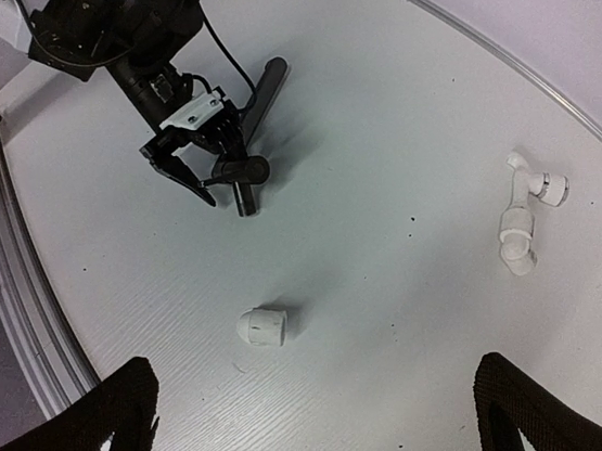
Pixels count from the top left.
[request] If the wrist rolled 180 degrees so the camera is upside down, would the faucet near column 549, row 188 show up to the left or right of the small white fitting near column 260, row 326?
[reply] left
[request] Rotate the picture 90 degrees anticlockwise: which edge, bottom or top, is the faucet near column 549, row 188 now closer to?
[reply] top
